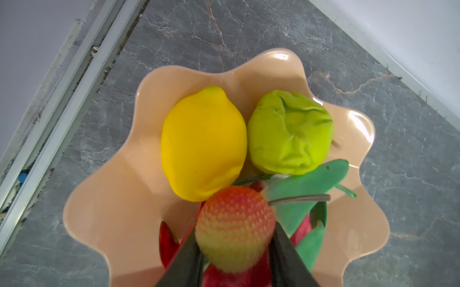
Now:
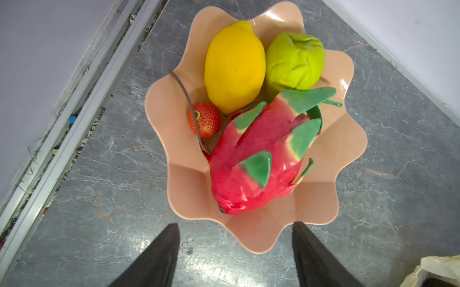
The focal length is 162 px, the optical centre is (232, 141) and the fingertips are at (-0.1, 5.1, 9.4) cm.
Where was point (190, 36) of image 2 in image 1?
[135, 107]
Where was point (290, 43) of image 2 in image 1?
[281, 123]
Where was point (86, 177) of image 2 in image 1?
[25, 266]
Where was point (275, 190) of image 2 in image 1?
out of view
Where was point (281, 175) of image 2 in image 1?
out of view
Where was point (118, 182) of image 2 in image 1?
[66, 269]
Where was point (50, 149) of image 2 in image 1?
out of view
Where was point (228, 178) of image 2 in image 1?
out of view
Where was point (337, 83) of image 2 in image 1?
[351, 150]
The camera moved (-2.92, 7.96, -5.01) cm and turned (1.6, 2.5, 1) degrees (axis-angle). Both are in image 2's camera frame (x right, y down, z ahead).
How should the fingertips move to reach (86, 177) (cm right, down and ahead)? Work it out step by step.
Match in image 1: (25, 266)
Lens distortion: small
Without the rotation = (25, 266) rotated by (-1.6, -2.5, -1) degrees = (2, 285)
Parallax in y = 285 − 177 = 108 px
Pixels from centre = 285 − 141 = 144 px
Depth = (focal length × move down − pixels from centre × move ahead) / parallax = (162 × 7.96 − 144 × (-5.01)) / 108 = (1289.52 − (-721.44)) / 108 = 2010.96 / 108 = 18.6 cm
Right of the camera ≈ -16.8 cm
Down from the camera ≈ 3.9 cm
Offset = (right, down, depth) − fingertips = (-16.8, 3.9, 18.6) − (-0.1, 5.1, 9.4) = (-16.7, -1.2, 9.2) cm
Between the fingers? no
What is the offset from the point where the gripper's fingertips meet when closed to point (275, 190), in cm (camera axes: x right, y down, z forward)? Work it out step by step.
Match in image 1: out of view, so can't triangulate
Depth ≈ 15.1 cm
Right of the camera ≈ 4.0 cm
Down from the camera ≈ 4.3 cm
Offset = (right, down, depth) − fingertips = (4.0, 4.3, 15.1) − (-0.1, 5.1, 9.4) = (4.1, -0.8, 5.7) cm
Between the fingers? no
